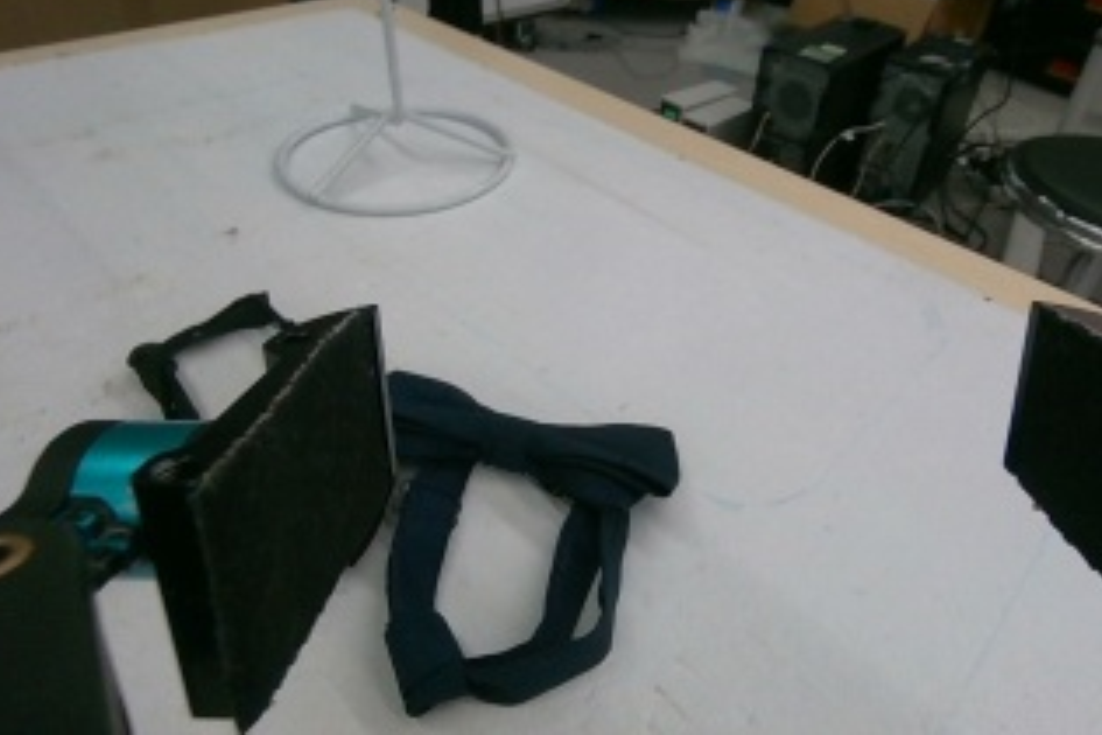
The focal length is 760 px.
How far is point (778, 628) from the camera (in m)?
0.231
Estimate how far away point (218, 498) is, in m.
0.062
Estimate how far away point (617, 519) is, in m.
0.240
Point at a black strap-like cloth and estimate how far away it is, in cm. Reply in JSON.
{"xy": [599, 463], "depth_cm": 24.6}
